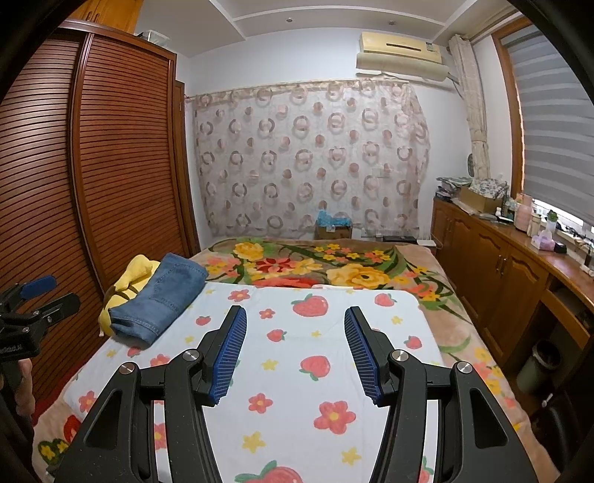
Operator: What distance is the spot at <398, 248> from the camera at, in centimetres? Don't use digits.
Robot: One hundred forty-two centimetres
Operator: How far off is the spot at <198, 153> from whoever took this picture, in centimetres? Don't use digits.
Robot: Two hundred two centimetres
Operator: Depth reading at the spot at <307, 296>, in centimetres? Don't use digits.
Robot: Fifty-four centimetres
